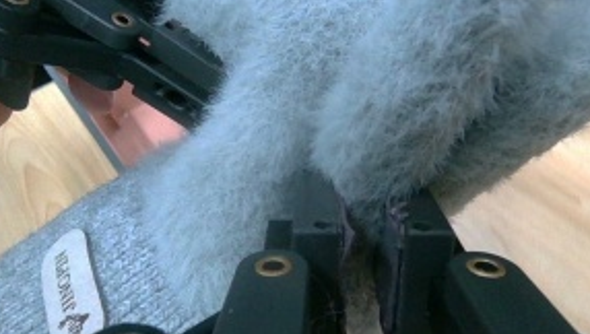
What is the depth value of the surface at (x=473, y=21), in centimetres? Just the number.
7.4
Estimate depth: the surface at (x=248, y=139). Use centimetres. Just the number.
12.0
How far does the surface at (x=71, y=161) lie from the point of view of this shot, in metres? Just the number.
0.372
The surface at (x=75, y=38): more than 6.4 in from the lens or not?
Nope.
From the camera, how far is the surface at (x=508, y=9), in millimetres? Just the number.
71
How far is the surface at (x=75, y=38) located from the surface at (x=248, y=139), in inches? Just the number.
2.0
